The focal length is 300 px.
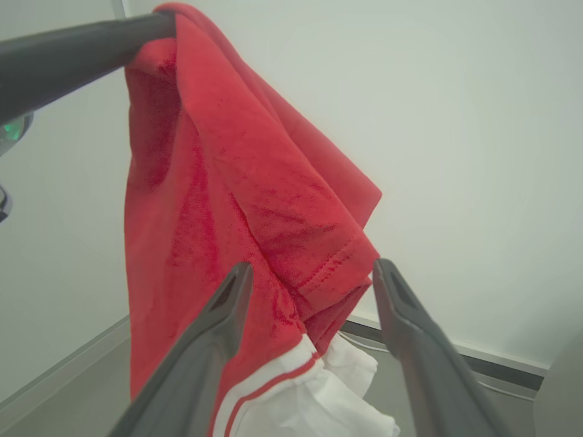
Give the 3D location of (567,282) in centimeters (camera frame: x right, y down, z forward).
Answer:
(48.2, 11.0, 47.8)

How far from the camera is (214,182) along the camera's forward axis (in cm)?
13.9

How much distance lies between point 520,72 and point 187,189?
0.511 m

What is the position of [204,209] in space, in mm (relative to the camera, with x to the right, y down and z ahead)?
(-41, -4, 145)

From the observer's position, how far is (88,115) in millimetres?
701

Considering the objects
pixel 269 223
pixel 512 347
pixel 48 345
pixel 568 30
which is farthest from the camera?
pixel 48 345

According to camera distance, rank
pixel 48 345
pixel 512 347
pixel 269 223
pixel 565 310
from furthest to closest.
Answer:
pixel 48 345
pixel 512 347
pixel 565 310
pixel 269 223

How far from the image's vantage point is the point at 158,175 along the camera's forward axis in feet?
0.539

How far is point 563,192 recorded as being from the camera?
441mm

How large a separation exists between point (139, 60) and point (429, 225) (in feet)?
1.826

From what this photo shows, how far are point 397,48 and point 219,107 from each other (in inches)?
18.97

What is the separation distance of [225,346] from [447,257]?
595mm

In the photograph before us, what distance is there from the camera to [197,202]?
0.479 ft

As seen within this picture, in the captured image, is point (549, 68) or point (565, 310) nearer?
point (549, 68)

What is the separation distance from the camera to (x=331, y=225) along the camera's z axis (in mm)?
131

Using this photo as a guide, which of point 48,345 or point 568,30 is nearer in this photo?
point 568,30

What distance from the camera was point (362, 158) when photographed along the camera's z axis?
0.595 meters

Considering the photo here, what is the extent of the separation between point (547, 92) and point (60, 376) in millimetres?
1117

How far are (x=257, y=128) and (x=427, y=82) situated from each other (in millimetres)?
471

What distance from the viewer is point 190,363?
0.068m

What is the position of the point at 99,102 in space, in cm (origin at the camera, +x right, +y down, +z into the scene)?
(-43.6, -26.2, 71.5)

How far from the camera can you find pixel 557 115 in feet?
1.361

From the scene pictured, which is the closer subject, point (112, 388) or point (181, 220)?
point (181, 220)
